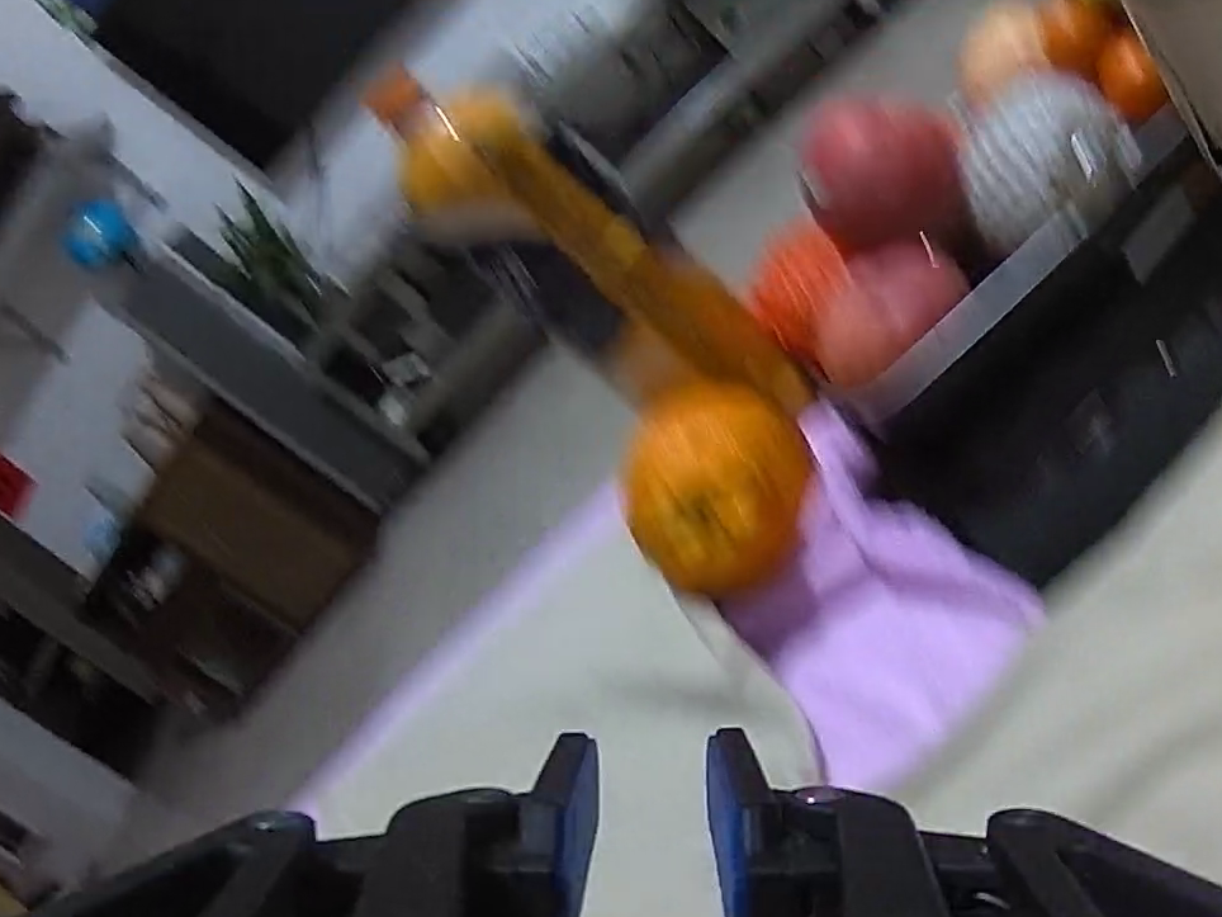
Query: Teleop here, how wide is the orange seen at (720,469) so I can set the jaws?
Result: around 8.5 centimeters
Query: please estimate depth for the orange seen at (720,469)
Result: around 40.7 centimeters
